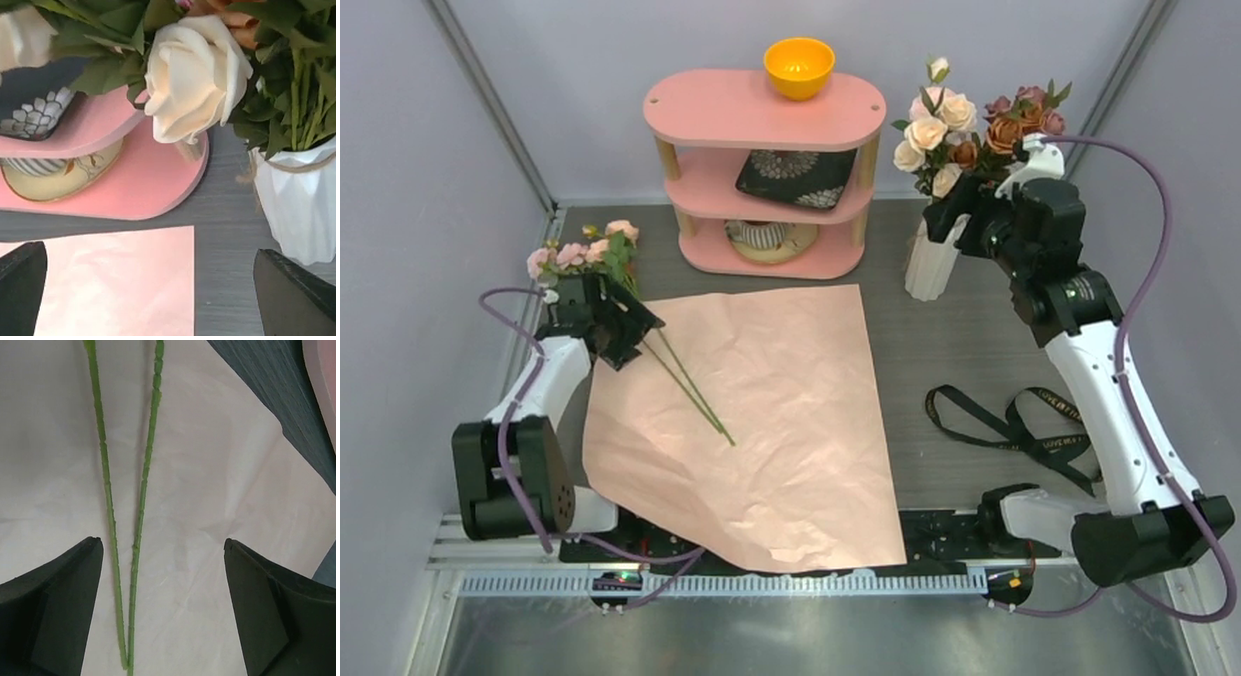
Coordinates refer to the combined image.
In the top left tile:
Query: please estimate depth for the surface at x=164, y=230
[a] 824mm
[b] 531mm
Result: [b] 531mm
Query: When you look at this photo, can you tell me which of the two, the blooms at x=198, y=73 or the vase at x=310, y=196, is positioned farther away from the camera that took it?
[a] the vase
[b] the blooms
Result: [a] the vase
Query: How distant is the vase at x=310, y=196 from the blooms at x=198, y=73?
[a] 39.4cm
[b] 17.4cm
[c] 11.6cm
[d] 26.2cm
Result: [b] 17.4cm
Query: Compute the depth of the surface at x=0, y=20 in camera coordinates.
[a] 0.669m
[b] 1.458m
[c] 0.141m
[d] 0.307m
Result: [c] 0.141m
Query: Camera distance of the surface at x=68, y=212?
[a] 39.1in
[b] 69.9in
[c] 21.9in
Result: [c] 21.9in
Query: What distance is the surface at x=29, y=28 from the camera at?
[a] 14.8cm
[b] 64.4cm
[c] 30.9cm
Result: [a] 14.8cm
